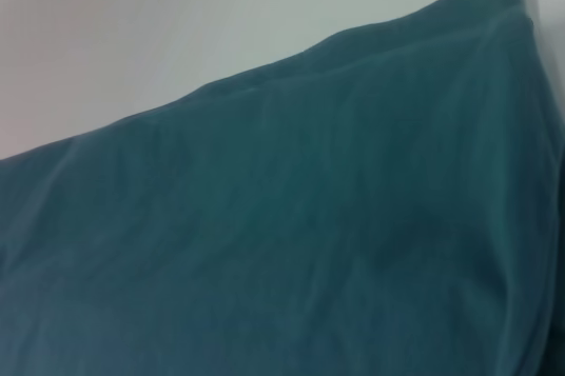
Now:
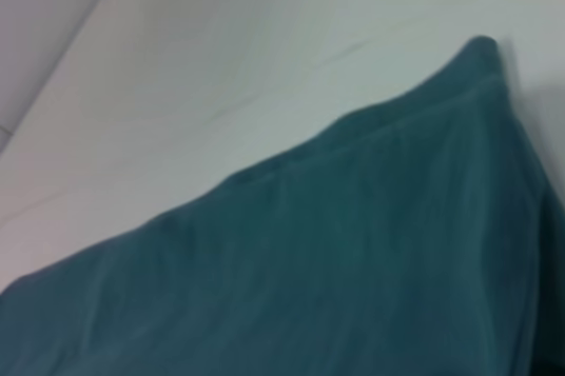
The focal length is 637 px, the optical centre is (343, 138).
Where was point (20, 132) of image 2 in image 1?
out of view
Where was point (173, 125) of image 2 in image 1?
[62, 135]
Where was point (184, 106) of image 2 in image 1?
[76, 112]
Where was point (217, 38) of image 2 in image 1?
[116, 27]
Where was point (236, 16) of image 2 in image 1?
[139, 1]
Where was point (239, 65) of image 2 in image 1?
[144, 67]
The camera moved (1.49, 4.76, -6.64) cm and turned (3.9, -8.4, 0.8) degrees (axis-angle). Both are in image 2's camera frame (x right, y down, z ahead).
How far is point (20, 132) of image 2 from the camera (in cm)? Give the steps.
Match in image 1: out of view, so can't triangulate
Depth ≈ 97.9 cm
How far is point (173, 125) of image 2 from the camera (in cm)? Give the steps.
Match in image 1: (62, 135)
Lens distortion: small
Corrected for the turn = (62, 135) rotated by (-3.9, 8.4, -0.8) degrees = (167, 181)
Parallax in y = 181 - 125 = 56 px
Pixels from centre = 181 - 138 = 43 px
Depth = (focal length * move down - pixels from centre * move ahead) / parallax = (637 * 4.76 - 43 * (-6.64)) / 56 = (3032.12 - (-285.52)) / 56 = 3317.64 / 56 = 59.2 cm
